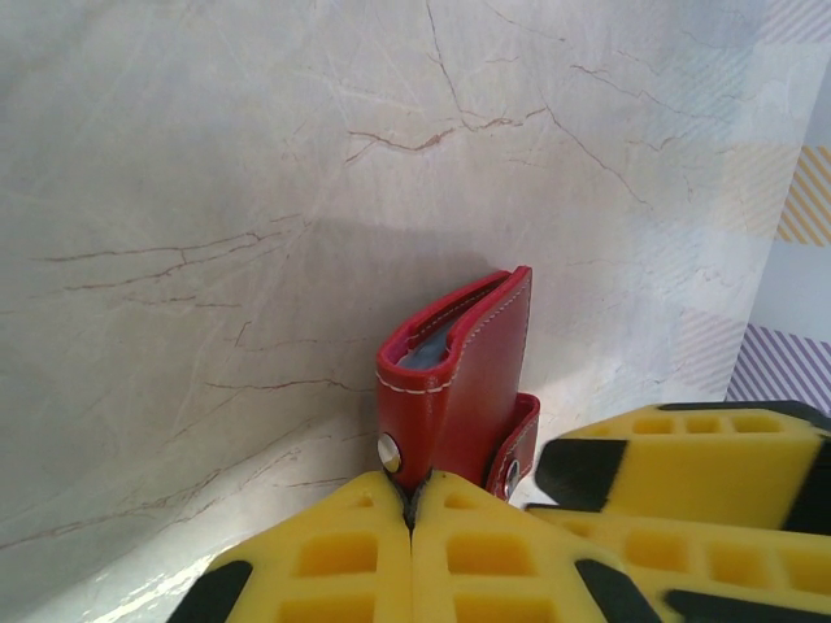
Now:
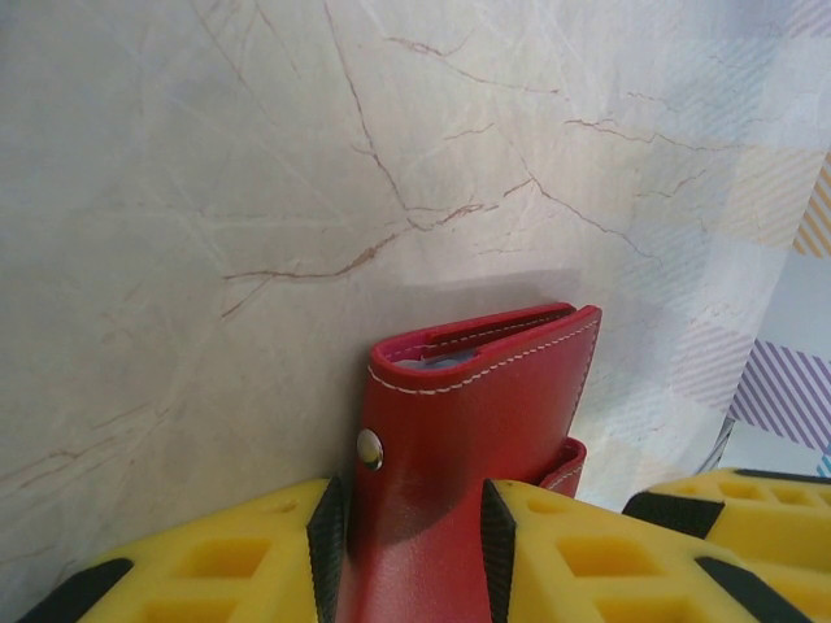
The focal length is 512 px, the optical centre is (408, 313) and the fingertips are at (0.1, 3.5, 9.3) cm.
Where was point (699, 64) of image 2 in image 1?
[675, 37]
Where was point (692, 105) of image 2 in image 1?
[672, 72]
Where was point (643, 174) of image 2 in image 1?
[633, 124]
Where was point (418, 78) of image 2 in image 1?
[470, 13]
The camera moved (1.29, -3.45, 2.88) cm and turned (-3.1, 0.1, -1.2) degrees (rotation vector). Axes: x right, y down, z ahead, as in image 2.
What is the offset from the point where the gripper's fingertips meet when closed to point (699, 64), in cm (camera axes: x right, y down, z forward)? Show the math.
Match in image 1: (675, 37)
Lens distortion: small
With the camera's turn undone = (675, 37) rotated by (3.1, -0.1, 1.2) degrees = (688, 6)
Shift in y = 6 - 64 = -58 px
Pixels from centre = 6 - 313 = -307 px
Depth = (focal length × move down - pixels from centre × move ahead) / shift = (512 × (-3.45) - (-307) × 2.88) / (-58) = (-1766.4 - (-884.16)) / (-58) = -882.24 / (-58) = 15.2 cm
Right of the camera ≈ 8.7 cm
Down from the camera ≈ -7.6 cm
Offset = (right, down, depth) - fingertips = (8.7, -7.6, 15.2) - (0.1, 3.5, 9.3) = (8.6, -11.1, 5.9) cm
Between the fingers? no
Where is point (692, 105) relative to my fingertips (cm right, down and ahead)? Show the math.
Match in image 1: (672, 72)
Lens distortion: small
With the camera's turn undone = (672, 72) rotated by (3.1, -0.1, 1.2) degrees = (683, 43)
Shift in y = 43 - 105 = -62 px
Pixels from centre = 43 - 313 = -270 px
Depth = (focal length × move down - pixels from centre × move ahead) / shift = (512 × (-3.45) - (-270) × 2.88) / (-62) = (-1766.4 - (-777.6)) / (-62) = -988.8 / (-62) = 15.9 cm
Right of the camera ≈ 8.9 cm
Down from the camera ≈ -6.6 cm
Offset = (right, down, depth) - fingertips = (8.9, -6.6, 15.9) - (0.1, 3.5, 9.3) = (8.8, -10.1, 6.6) cm
Between the fingers? no
